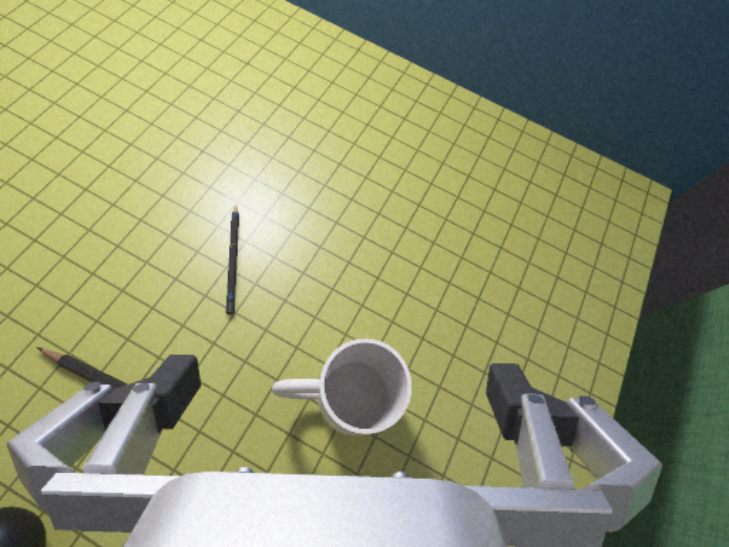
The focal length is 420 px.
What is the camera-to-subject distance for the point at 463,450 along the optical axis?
0.371 meters

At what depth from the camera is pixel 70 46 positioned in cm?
48.8

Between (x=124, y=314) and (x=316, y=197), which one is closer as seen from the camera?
(x=124, y=314)

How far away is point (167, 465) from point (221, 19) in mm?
520

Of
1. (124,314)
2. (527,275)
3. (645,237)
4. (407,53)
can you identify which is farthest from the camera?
(407,53)

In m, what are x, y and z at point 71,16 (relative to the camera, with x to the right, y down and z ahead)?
(-0.356, -0.312, 0.505)

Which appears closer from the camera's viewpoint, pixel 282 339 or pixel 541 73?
pixel 282 339

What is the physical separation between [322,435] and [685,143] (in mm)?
494

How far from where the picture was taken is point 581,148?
1.712 feet

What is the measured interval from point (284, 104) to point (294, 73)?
0.169 feet

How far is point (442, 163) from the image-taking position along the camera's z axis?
1.601 ft

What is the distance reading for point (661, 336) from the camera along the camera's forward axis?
69.9cm

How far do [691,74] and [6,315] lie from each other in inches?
26.62

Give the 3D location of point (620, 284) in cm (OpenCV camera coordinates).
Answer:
(28.0, 1.2, 45.5)

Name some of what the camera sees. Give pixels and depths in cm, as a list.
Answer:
- mug (356, 388): 37.7 cm
- pencil (232, 261): 40.4 cm

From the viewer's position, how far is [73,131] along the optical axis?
44.6cm

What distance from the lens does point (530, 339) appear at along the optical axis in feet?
1.372

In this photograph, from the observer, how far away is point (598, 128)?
49.5 cm
